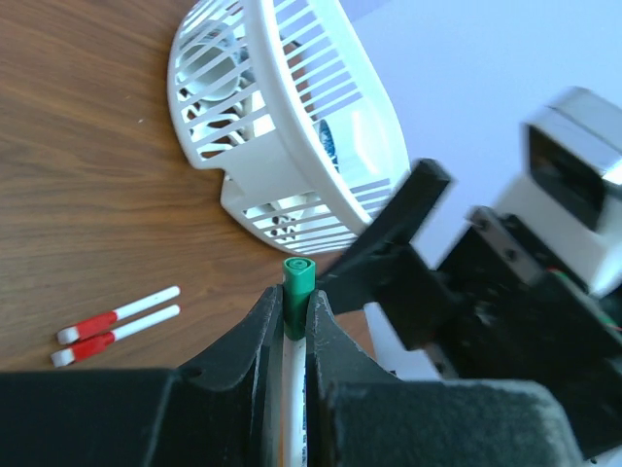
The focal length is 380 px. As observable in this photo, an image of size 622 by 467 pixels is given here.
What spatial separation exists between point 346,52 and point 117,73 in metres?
0.341

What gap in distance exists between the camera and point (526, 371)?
159 millimetres

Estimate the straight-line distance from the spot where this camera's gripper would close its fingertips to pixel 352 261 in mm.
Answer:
60

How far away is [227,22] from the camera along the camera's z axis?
0.460m

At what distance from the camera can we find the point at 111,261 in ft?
1.013

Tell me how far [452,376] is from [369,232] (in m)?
0.088

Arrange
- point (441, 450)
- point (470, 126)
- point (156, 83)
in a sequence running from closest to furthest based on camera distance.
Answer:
point (441, 450) < point (156, 83) < point (470, 126)

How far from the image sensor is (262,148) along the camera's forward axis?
0.360m

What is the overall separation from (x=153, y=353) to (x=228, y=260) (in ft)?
0.461

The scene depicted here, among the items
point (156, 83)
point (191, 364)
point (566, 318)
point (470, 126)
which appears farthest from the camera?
point (470, 126)

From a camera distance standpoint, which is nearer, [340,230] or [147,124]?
[147,124]

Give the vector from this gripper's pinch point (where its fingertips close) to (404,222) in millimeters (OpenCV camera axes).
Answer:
(53, -32, 45)

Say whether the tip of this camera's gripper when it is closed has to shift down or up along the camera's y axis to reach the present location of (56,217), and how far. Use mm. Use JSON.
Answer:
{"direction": "up", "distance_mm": 39}

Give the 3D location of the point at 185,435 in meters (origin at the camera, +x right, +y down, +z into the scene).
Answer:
(-0.016, 0.025, 0.047)

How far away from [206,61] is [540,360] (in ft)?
1.338

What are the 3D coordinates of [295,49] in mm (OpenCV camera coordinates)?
(-33, -286, 575)

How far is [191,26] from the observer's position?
428 mm

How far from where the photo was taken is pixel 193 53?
410mm

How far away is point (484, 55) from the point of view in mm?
696

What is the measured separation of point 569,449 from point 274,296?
111 millimetres

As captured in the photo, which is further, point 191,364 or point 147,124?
point 147,124

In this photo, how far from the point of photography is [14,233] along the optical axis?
0.831ft

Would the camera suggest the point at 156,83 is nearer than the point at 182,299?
No

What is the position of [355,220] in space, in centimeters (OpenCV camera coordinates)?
(3.9, -1.7, 39.4)

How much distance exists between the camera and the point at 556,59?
64.3 centimetres

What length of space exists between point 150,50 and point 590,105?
0.424m

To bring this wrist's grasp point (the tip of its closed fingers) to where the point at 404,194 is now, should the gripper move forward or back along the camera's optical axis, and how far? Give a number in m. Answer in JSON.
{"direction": "forward", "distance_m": 0.046}
